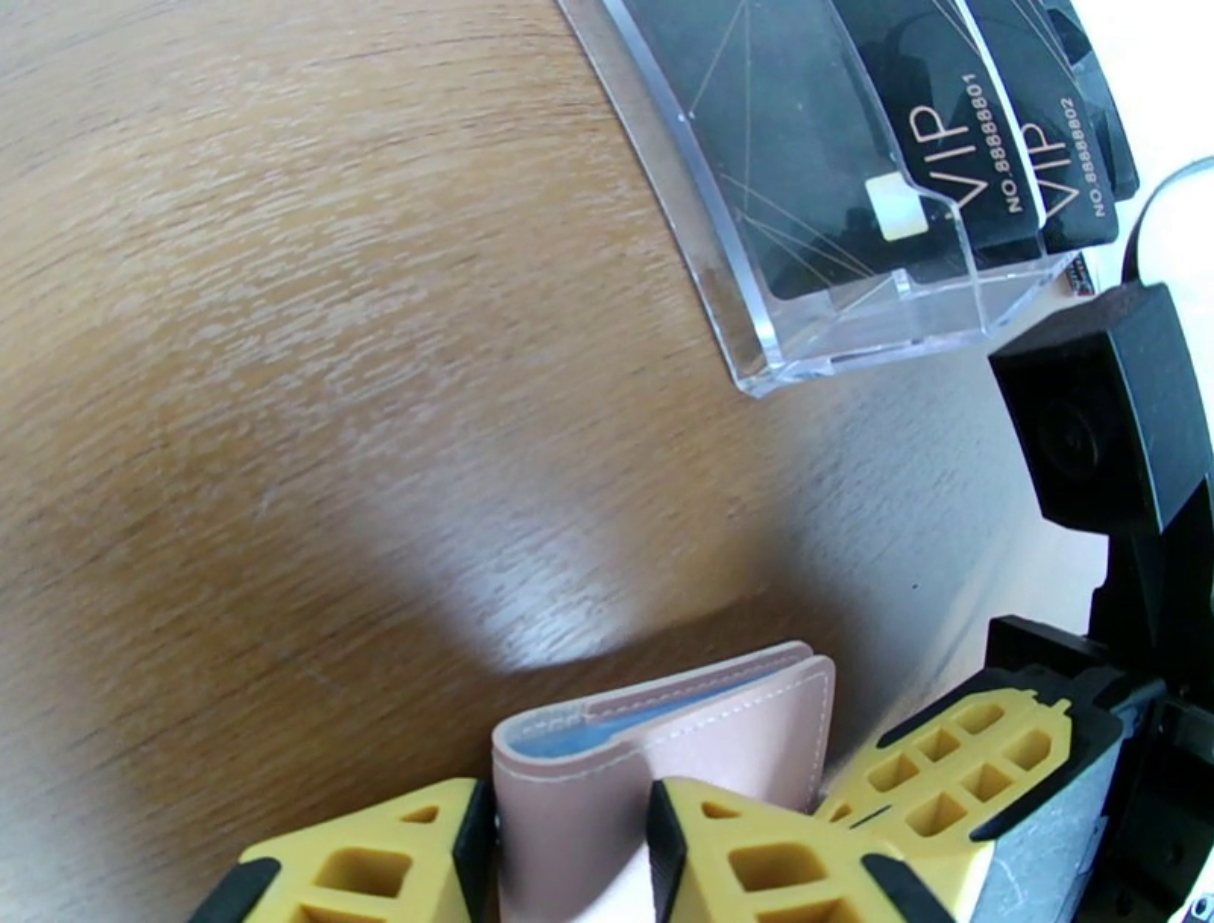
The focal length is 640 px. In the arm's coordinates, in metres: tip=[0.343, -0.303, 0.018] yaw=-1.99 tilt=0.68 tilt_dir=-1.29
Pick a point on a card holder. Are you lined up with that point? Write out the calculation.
Card holder: at (677, 755)
Where the gripper would land if lowered vertically: (598, 792)
Error right in the picture ≈ 0.011 m
Error up in the picture ≈ 0.006 m
Picture right, in the arm's axes = (cos(yaw), sin(yaw)) = (cos(-1.99), sin(-1.99)) = (-0.407, -0.913)
Picture up, in the arm's axes = (-sin(yaw), cos(yaw)) = (0.913, -0.407)
Move = error right × picture right + error up × picture up = 0.011 × (-0.407, -0.913) + 0.006 × (0.913, -0.407) = (0.001, -0.012) m
Target = tip + move = (0.343, -0.303) + (0.001, -0.012) = (0.344, -0.315) m
Length of the move = √(0.001² + (-0.012)²) = 0.012 m
Lined up (within 0.02 m)? 0.012 < 0.02, so yes
